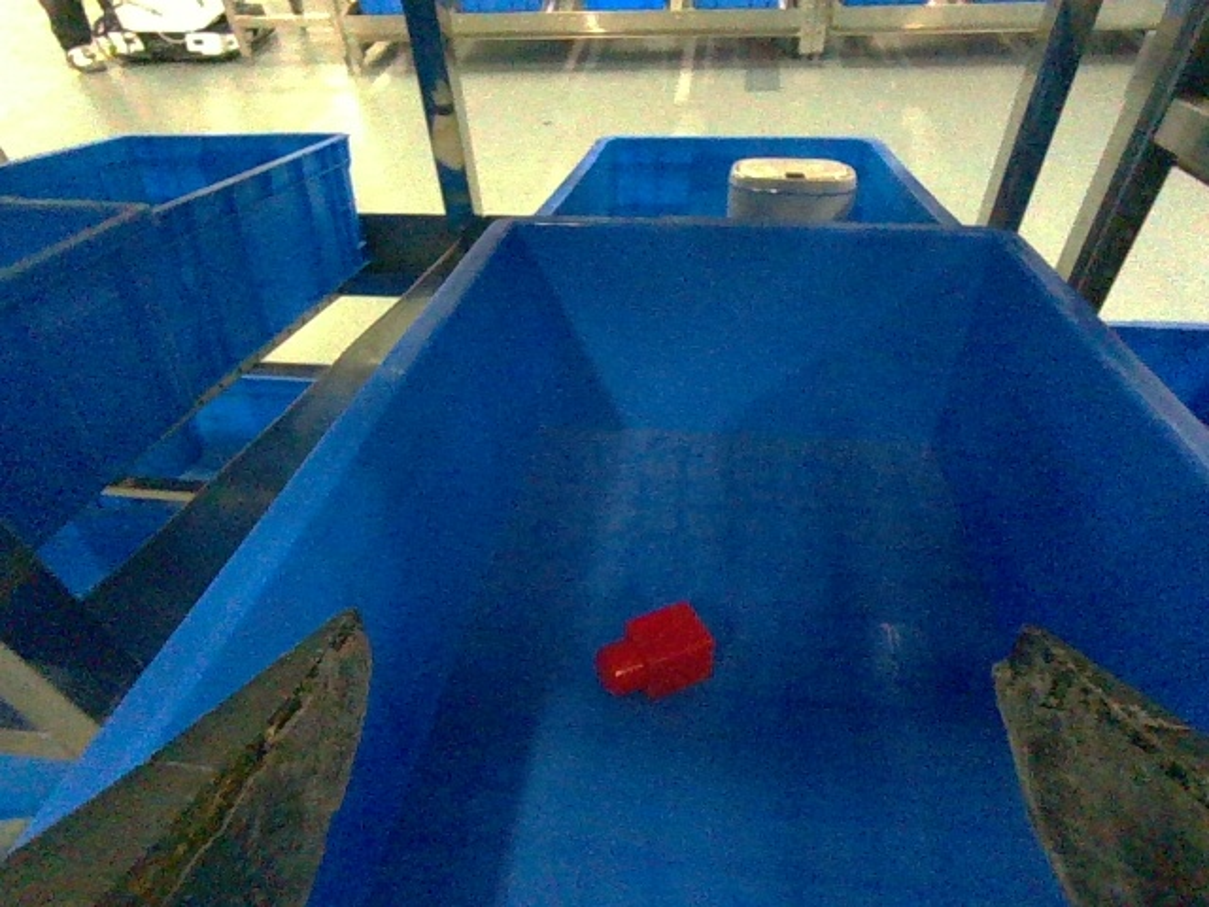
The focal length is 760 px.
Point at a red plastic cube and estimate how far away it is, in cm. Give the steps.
Location: (658, 650)
Endpoints: (600, 677), (710, 633)
Span in the image = sqrt((710 - 600)**2 + (677 - 633)**2) = 118 px
Actual span ~ 6.2 cm
Depth = focal length * actual span / span in the image = 760 * 6.2 / 118 = 39.9 cm
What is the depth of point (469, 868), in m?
0.333
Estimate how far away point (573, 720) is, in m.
0.395
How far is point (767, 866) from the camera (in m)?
0.333
